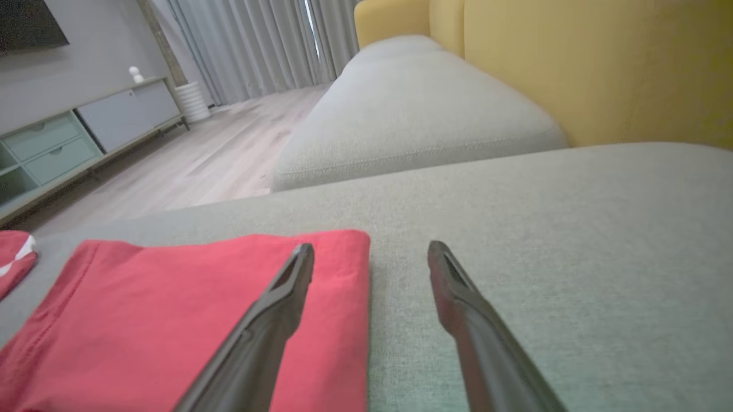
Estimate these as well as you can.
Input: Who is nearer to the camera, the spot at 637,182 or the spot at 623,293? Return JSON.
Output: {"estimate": "spot at 623,293"}
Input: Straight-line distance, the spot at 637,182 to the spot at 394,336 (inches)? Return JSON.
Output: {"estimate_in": 10.6}
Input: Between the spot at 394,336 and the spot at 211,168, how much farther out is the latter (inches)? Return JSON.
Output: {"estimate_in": 58.5}
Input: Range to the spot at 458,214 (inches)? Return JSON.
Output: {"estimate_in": 9.7}
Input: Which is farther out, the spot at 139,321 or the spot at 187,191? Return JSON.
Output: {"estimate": "spot at 187,191"}
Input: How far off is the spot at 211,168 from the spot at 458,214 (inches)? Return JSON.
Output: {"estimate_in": 69.0}
